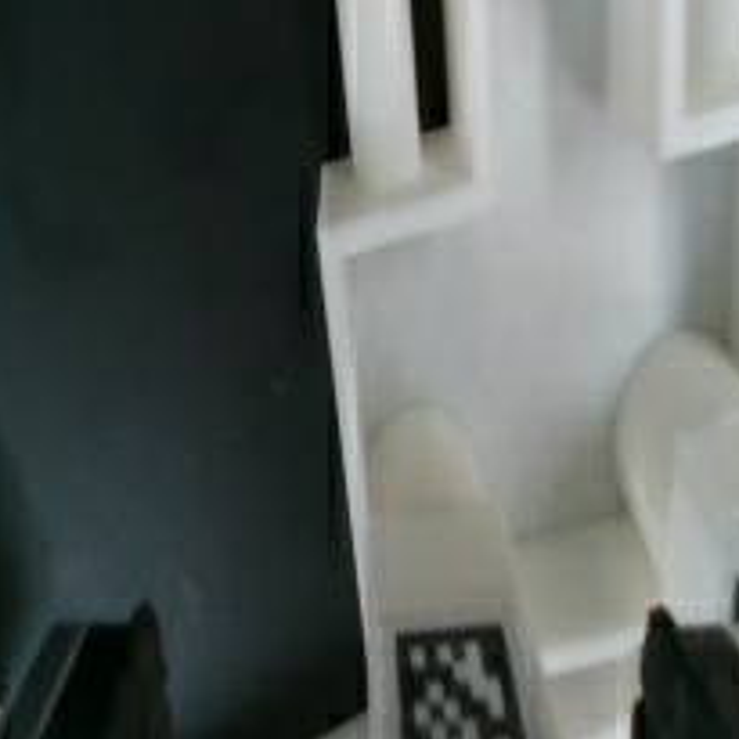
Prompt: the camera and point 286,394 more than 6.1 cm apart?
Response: Yes.

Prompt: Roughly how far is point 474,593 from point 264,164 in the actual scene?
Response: 7.3 cm.

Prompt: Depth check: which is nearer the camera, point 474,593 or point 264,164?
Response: Point 474,593.

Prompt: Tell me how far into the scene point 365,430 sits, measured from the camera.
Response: 14.9 cm.

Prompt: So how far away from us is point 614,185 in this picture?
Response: 13.9 cm.

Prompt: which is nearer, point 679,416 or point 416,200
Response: Point 416,200.

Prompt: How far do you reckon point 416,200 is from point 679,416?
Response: 7.5 cm.

